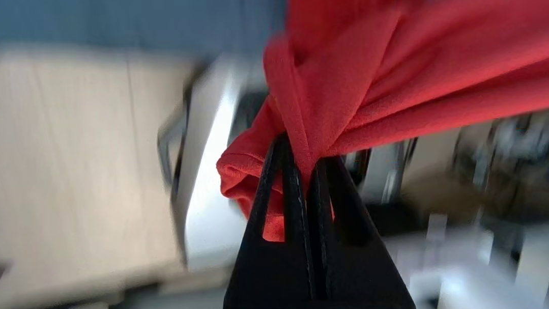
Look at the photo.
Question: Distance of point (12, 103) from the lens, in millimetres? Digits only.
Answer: 782

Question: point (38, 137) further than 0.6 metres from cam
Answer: yes

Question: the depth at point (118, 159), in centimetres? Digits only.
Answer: 91.8

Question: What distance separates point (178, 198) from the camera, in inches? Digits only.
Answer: 29.0

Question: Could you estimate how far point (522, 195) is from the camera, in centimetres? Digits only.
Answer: 131.1

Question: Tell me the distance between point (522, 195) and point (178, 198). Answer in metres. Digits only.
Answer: 1.330

